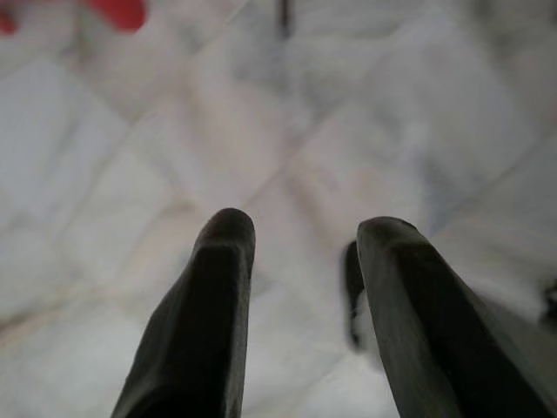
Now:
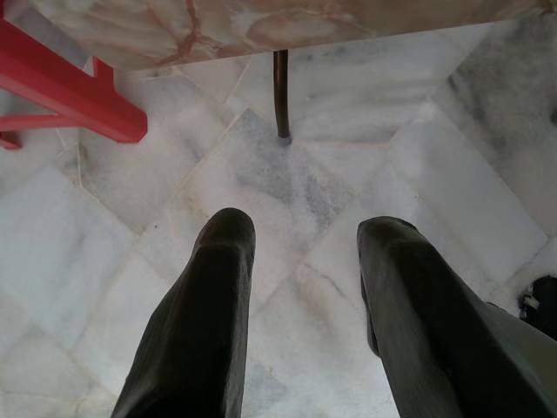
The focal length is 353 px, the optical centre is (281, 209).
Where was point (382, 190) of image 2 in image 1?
[380, 85]
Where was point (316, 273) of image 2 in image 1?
[308, 166]
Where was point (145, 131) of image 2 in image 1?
[144, 19]
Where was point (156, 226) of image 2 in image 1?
[150, 117]
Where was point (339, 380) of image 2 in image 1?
[325, 274]
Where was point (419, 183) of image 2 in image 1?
[418, 79]
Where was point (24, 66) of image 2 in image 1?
out of view
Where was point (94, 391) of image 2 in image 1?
[79, 282]
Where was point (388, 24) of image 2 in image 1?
out of view
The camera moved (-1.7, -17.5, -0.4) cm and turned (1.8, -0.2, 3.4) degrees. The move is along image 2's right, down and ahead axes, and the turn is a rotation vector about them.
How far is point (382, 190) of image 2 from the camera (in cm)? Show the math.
Match in image 1: (380, 85)
Lens distortion: small
Without the rotation = (380, 85) rotated by (-1.8, 0.2, -3.4) degrees = (373, 92)
Parallax in y = 92 - 190 = -98 px
Pixels from centre = 92 - 209 = -117 px
Depth = (focal length × move down - pixels from centre × move ahead) / parallax = (353 × (-17.5) - (-117) × (-0.4)) / (-98) = (-6177.5 - 46.8) / (-98) = -6224.3 / (-98) = 63.5 cm
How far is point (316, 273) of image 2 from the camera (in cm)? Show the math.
Match in image 1: (308, 166)
Lens distortion: small
Without the rotation = (308, 166) rotated by (-1.8, 0.2, -3.4) degrees = (307, 176)
Parallax in y = 176 - 273 = -97 px
Pixels from centre = 176 - 209 = -33 px
Depth = (focal length × move down - pixels from centre × move ahead) / parallax = (353 × (-17.5) - (-33) × (-0.4)) / (-97) = (-6177.5 - 13.2) / (-97) = -6190.7 / (-97) = 63.8 cm
